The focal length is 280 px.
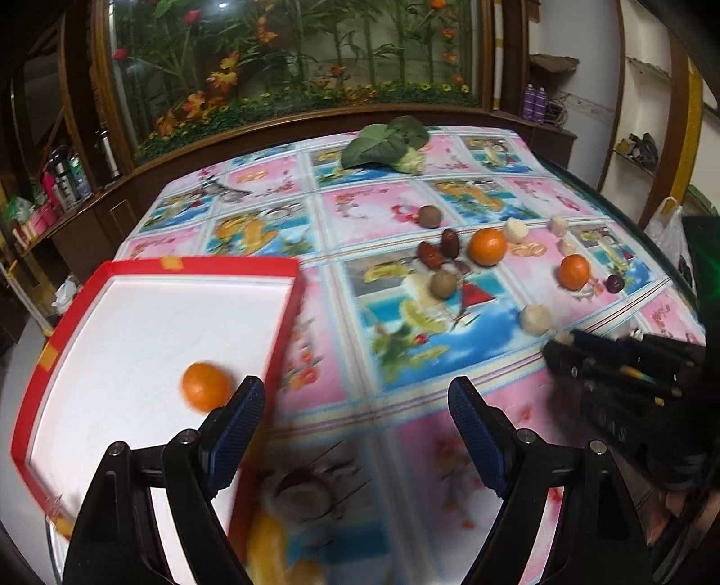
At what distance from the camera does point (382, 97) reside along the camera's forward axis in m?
0.95

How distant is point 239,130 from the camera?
879 mm

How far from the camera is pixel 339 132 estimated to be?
0.99 m

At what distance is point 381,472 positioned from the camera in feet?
0.40

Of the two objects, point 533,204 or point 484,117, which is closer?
point 533,204

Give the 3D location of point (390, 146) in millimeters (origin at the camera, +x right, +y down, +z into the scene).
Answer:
(46, -218, 338)

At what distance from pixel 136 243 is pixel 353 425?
36.4 cm

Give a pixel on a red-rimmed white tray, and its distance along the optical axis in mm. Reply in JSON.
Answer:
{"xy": [288, 311], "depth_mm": 173}

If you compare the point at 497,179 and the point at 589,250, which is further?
the point at 497,179

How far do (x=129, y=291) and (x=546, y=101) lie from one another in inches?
64.88

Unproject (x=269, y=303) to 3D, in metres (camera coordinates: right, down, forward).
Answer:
(-0.065, -0.001, 0.200)

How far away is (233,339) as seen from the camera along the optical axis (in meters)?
0.18

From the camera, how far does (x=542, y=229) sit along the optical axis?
0.26 metres

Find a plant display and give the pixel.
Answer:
(293, 68)

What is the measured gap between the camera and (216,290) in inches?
8.32

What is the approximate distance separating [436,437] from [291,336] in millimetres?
113

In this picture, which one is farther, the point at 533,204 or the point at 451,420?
the point at 533,204

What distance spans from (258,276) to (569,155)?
175.7 centimetres

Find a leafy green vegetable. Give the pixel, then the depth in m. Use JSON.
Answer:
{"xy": [387, 142], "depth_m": 0.338}

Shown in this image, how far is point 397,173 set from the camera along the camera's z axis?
36.5cm
